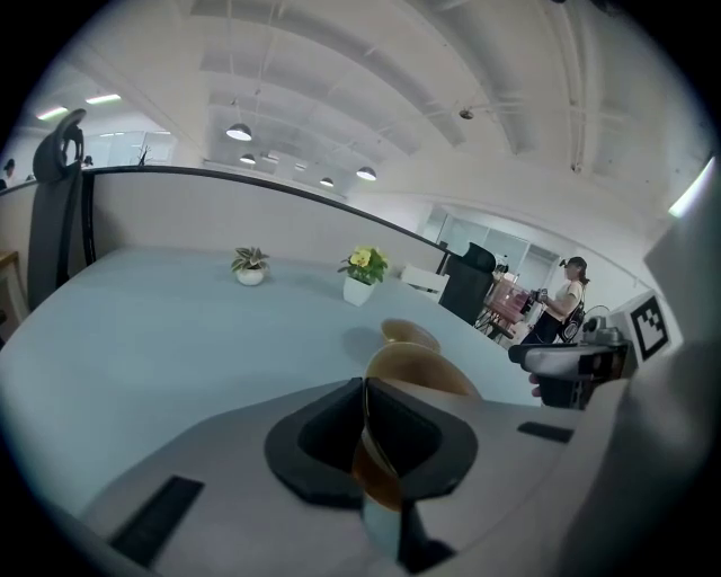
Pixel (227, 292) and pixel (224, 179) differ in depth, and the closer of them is pixel (227, 292).
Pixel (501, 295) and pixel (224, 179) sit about 2.2 metres from each other.
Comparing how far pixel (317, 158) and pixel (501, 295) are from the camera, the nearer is pixel (501, 295).
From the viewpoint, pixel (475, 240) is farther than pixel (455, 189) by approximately 1.0 metres.
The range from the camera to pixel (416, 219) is 3.8 metres.
